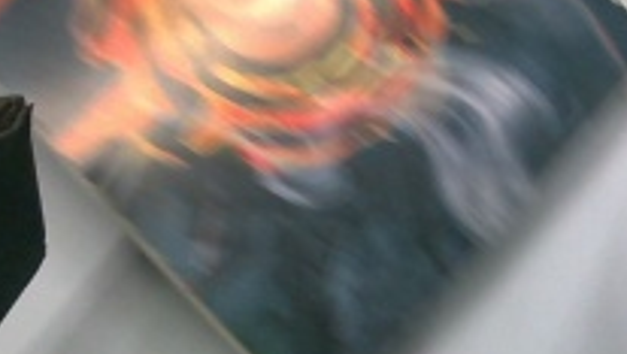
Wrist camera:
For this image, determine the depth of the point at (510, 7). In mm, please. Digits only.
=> 131
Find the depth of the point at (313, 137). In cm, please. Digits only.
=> 11.9
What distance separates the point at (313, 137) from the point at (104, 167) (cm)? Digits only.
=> 3.7
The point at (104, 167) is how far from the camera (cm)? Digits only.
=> 11.3
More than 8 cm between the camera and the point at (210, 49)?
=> Yes.
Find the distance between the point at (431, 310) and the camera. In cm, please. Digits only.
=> 12.8
